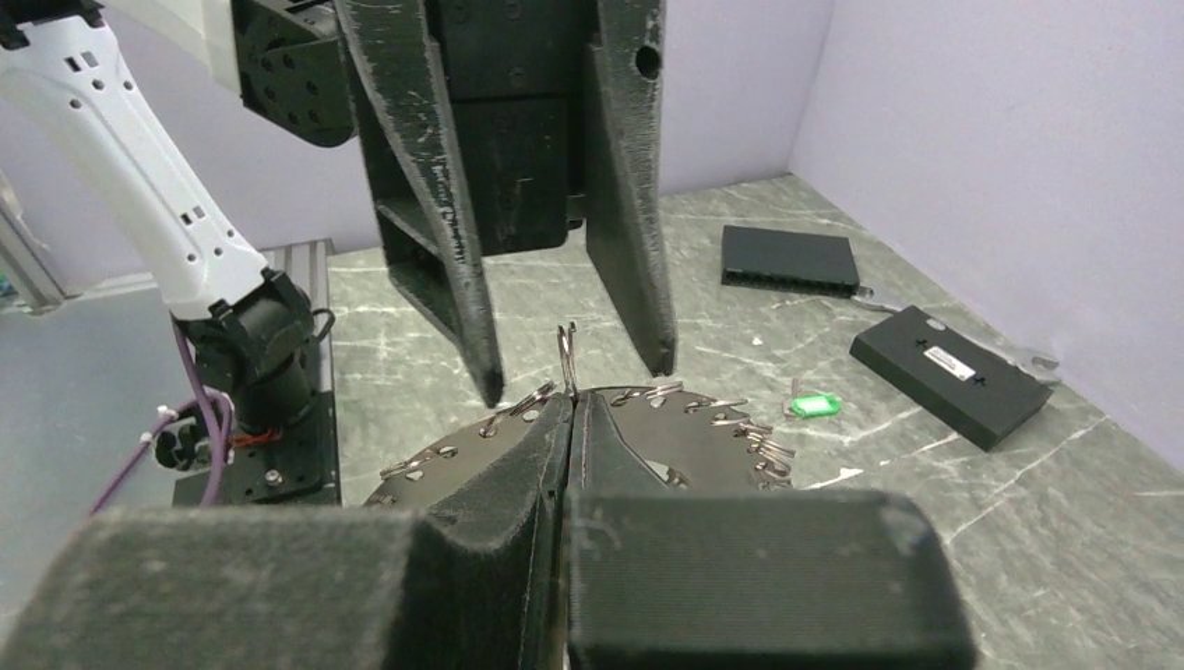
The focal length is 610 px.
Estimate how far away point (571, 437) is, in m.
0.112
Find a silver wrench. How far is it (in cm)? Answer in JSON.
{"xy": [1033, 362], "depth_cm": 64.1}
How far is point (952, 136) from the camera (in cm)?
69.8
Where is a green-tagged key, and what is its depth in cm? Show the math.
Position in the image: (811, 405)
Edge pixels: (790, 408), (839, 403)
Size in pixels = √((839 − 790)² + (408 − 403)²) = 49 px
Actual size ≈ 4.9 cm
Distance from the camera = focal length × actual size / size in pixels = 610 × 4.9 / 49 = 61.0 cm
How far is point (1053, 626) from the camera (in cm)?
43.5
